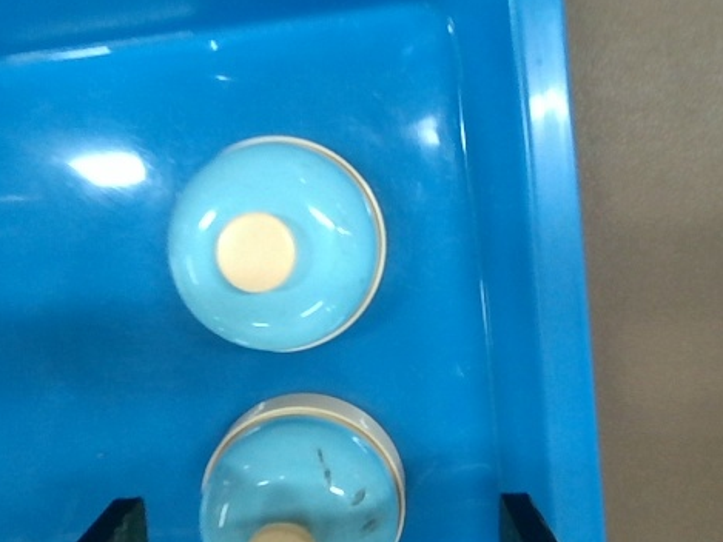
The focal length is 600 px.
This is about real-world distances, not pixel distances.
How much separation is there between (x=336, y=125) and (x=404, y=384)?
0.085 metres

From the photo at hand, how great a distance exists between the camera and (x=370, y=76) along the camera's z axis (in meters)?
0.185

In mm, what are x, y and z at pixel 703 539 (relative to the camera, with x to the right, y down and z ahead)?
(115, 90, 195)

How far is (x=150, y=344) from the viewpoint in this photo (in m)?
0.196

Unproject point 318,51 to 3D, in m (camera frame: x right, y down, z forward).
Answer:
(-0.013, -0.068, 0.185)

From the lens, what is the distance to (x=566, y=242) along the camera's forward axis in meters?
0.157

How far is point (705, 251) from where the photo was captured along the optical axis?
7.37 inches

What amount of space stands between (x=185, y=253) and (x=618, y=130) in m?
0.135

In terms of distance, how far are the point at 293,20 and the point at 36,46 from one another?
8.1cm

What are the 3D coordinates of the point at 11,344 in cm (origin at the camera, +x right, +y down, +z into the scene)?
(-11.7, 2.5, 19.8)

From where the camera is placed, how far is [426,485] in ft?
0.641

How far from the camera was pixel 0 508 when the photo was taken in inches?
8.02

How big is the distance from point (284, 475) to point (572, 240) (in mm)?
101

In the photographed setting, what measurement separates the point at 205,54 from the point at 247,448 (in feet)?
0.397

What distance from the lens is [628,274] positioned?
0.188 meters

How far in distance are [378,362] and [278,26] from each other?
0.110m

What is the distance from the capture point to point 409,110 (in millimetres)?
185

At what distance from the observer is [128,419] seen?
19.9 centimetres
